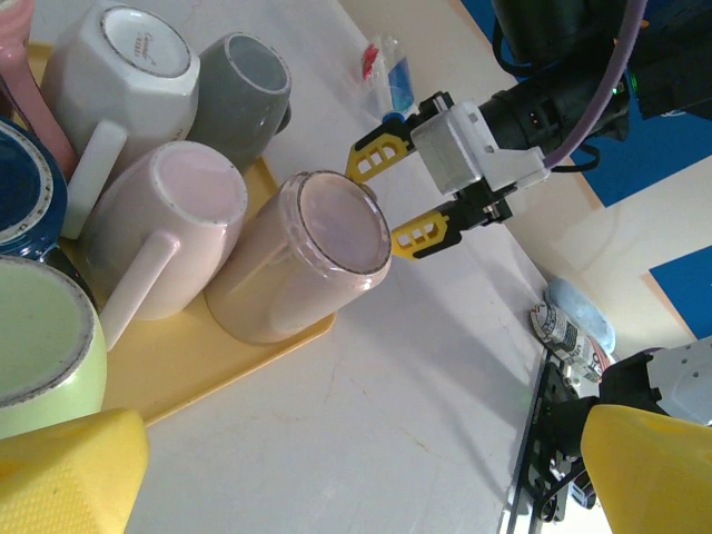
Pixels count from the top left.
### If a visual-servo error is the grey mug at (239, 89)'s pixel position minus the green mug at (45, 356)'s, does the x part of that error point right or left?
right

### If this scene were split into depth-ordered layers for compositing, would the layer for the white mug at (122, 56) sit above the layer for the green mug at (45, 356)?
no

### To tow the grey mug at (239, 89) closer to the centre of the photo, which side of it should the rope be tied to, right or left?
right

### If the image were rotated 90 degrees counterclockwise, would the green mug at (45, 356) be above or below the pale pink mug at (178, 217)?
below

### To get the white mug at (122, 56) farther from the gripper, should someone slide it left or right in the camera image?
left

